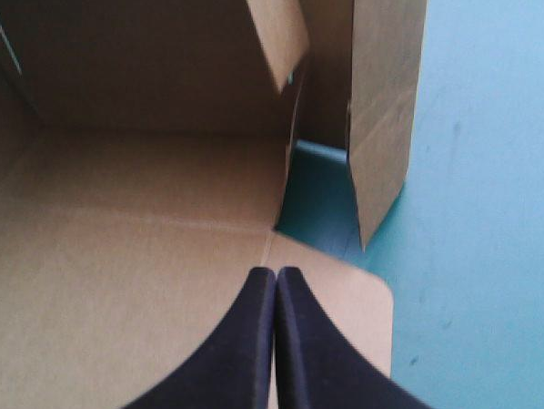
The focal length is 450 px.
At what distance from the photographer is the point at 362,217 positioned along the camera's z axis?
31.8cm

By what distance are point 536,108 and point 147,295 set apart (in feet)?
1.24

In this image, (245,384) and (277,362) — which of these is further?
(277,362)

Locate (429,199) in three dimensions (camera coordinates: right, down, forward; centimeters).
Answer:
(12.9, -0.4, 36.9)

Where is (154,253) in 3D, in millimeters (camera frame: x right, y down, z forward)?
(-97, 40, 372)

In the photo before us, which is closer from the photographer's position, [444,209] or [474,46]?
[444,209]

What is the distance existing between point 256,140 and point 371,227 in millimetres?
148

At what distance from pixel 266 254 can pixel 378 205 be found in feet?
0.31

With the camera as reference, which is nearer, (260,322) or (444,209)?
(260,322)

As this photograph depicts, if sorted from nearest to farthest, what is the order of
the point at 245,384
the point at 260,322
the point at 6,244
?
1. the point at 245,384
2. the point at 260,322
3. the point at 6,244

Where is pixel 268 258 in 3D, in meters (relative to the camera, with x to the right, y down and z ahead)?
(-0.003, 0.042, 0.356)

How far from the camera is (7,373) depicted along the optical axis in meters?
0.33

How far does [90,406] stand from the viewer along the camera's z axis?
0.31 m

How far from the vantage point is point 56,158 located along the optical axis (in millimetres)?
455

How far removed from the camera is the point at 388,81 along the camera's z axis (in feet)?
0.86

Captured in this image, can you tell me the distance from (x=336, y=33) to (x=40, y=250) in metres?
0.30

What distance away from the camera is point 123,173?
430 millimetres

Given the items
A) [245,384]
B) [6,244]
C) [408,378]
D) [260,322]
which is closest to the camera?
[245,384]

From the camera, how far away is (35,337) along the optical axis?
34.1 cm

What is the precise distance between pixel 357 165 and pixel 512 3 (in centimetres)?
39.3

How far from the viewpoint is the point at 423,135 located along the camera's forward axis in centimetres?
41.0

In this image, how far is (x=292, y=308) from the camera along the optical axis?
0.10 metres

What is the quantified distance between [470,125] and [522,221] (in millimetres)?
106
